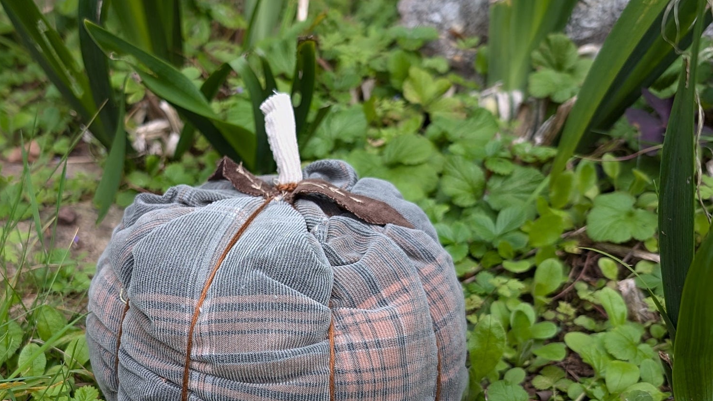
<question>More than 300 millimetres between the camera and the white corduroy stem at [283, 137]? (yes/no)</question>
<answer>yes</answer>
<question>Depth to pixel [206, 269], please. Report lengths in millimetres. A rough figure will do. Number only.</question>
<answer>474</answer>
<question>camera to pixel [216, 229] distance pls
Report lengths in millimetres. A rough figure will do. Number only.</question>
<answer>485</answer>
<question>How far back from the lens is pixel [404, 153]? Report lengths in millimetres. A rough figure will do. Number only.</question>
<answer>680</answer>
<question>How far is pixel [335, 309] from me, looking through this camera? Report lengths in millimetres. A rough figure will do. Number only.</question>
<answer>481</answer>
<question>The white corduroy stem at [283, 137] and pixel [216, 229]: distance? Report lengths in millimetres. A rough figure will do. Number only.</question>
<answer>84</answer>
